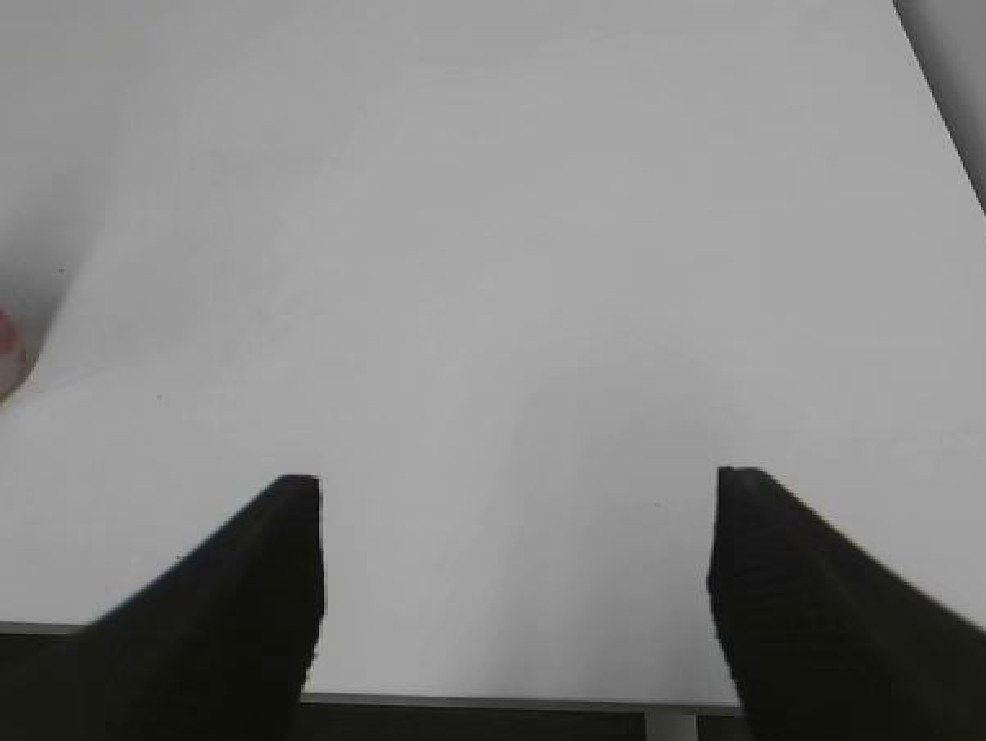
Does the end effector need a leftward or rightward shift to align with the bottle at (9, 348)? left
How far ahead of your fingertips is the bottle at (9, 348), counting only the way the gripper faces in cm? Round it. Leave out the unit. 29
